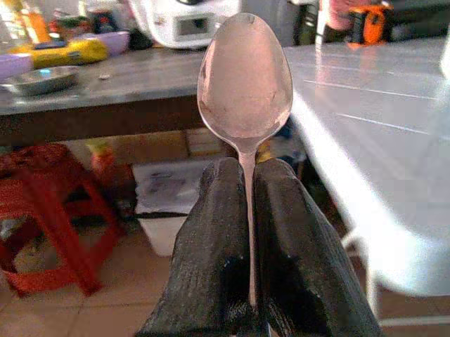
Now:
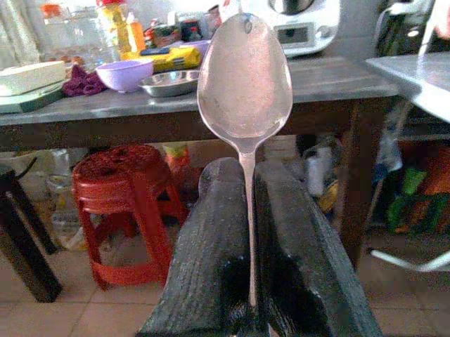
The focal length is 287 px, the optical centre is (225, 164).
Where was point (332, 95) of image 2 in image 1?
[190, 88]
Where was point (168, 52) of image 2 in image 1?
[64, 45]
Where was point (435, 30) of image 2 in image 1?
[327, 20]
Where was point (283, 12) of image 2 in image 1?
[185, 2]
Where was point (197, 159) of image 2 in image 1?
[120, 156]
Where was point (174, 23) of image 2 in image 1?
[83, 14]
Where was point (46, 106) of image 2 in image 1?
out of view
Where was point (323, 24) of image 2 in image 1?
[221, 15]
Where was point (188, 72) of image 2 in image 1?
[64, 67]
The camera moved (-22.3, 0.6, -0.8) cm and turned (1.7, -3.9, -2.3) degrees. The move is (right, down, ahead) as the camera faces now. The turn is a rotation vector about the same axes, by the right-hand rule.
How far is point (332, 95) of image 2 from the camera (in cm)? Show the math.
Same point in image 1: (190, 88)
Lens distortion: small
With the camera's turn undone = (190, 88) rotated by (-1.7, 3.9, 2.3) degrees = (213, 97)
Shift in x = 213 - 332 = -119 px
Pixels from centre = 213 - 225 = -12 px
Depth = (focal length · move right - pixels from centre · move ahead) / shift = (287 · (-22.3) - (-12) · (-0.8)) / (-119) = (-6400.1 - 9.6) / (-119) = -6409.7 / (-119) = 53.9 cm
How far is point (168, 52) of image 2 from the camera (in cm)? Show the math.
Same point in image 1: (64, 45)
Lens distortion: small
With the camera's turn undone = (64, 45) rotated by (-1.7, 3.9, 2.3) degrees = (95, 53)
Shift in x = 95 - 168 = -73 px
Pixels from centre = 95 - 225 = -130 px
Depth = (focal length · move right - pixels from centre · move ahead) / shift = (287 · (-22.3) - (-130) · (-0.8)) / (-73) = (-6400.1 - 104) / (-73) = -6504.1 / (-73) = 89.1 cm
